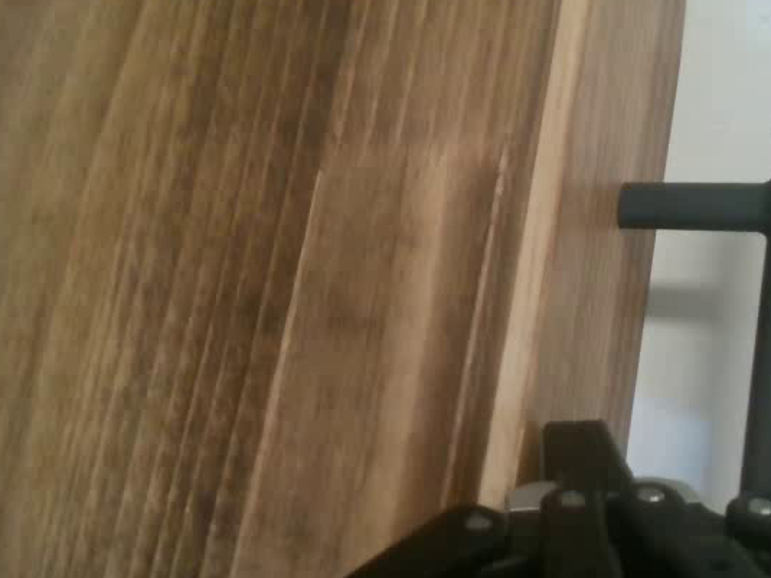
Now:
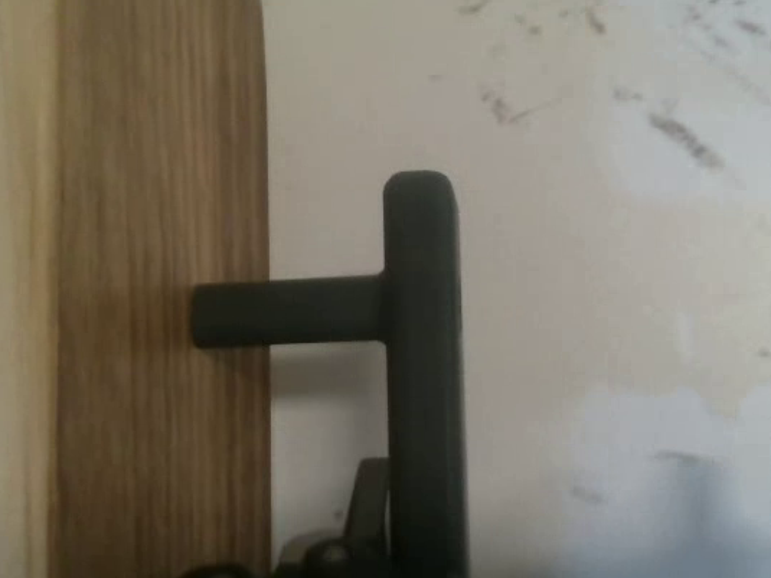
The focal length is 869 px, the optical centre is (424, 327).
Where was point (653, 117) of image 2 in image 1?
out of view
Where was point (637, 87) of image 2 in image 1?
out of view
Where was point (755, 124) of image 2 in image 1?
out of view
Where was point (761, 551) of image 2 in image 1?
out of view
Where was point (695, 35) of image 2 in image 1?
out of view
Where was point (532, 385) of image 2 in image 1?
out of view
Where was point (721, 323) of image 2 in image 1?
out of view
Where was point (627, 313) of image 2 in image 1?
out of view
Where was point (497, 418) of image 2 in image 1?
out of view
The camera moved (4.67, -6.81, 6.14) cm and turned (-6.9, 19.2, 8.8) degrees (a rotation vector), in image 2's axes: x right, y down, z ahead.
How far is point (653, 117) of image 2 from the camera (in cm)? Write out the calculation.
Same point in image 1: out of view, so can't triangulate
Depth by eye ~ 23.9 cm
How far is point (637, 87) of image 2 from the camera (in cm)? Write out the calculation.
Same point in image 1: out of view, so can't triangulate
Depth by eye ~ 24.1 cm
